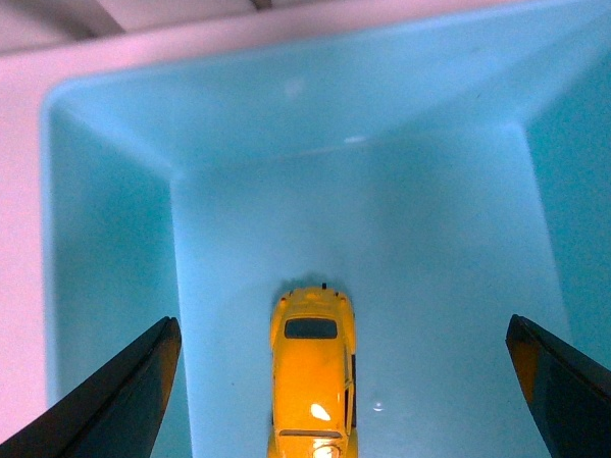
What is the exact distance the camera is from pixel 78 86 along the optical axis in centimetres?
15.8

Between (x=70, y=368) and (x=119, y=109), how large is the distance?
4.23 inches

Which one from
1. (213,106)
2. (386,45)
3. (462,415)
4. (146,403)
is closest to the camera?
(146,403)

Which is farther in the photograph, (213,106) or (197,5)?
(197,5)

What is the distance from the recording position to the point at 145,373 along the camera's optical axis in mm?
82

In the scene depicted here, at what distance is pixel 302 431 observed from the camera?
0.624 feet

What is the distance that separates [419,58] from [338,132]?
0.07 meters

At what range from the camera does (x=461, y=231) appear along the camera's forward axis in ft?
0.79

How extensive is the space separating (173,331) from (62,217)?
9.1 cm

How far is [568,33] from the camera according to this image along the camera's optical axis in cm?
16.4

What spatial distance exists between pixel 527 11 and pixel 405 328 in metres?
0.16

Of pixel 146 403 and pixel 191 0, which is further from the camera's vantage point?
pixel 191 0

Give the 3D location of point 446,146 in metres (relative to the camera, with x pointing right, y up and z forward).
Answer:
(0.086, 0.050, 0.248)

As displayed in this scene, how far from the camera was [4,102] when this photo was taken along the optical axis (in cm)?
27.0

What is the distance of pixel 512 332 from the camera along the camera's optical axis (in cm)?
10.0

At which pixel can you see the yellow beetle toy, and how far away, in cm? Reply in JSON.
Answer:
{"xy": [313, 383], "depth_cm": 19.1}

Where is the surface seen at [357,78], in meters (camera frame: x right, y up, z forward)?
(0.022, 0.064, 0.174)

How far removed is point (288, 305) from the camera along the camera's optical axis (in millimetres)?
217
